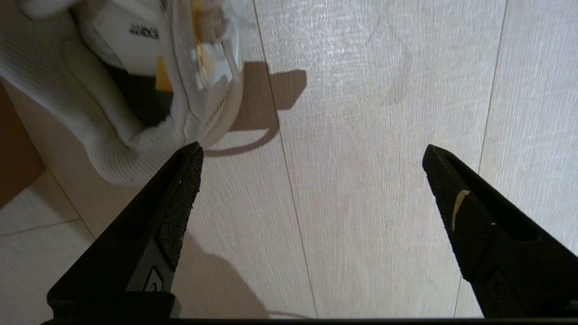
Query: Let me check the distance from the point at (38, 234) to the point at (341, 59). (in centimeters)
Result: 32.1 centimeters
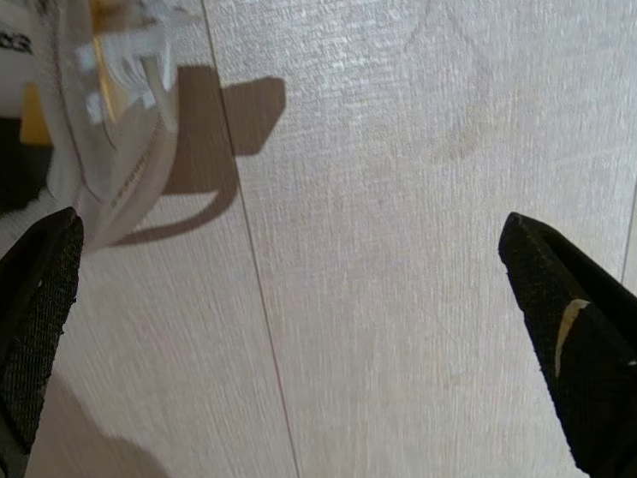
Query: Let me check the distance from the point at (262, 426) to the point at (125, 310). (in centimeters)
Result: 11.0 centimeters
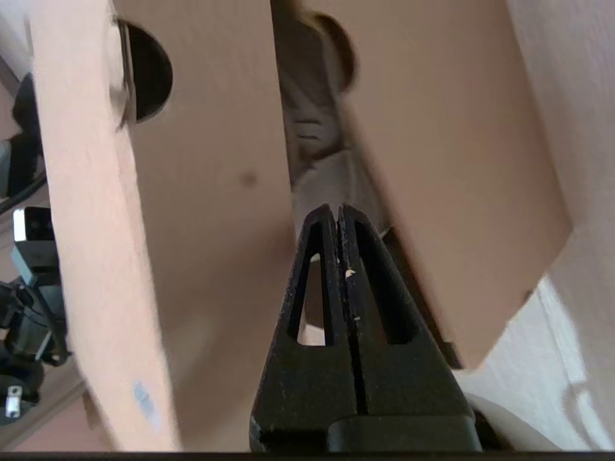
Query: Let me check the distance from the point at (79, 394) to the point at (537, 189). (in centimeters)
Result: 116.2 centimeters
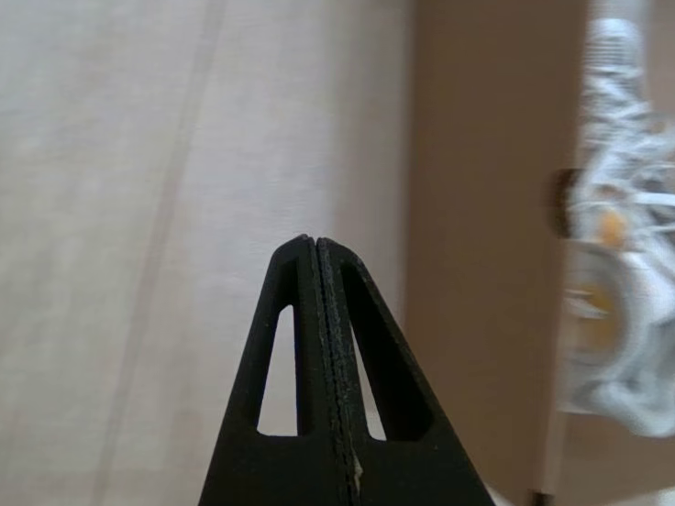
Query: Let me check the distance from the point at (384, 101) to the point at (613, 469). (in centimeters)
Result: 21.4 centimeters
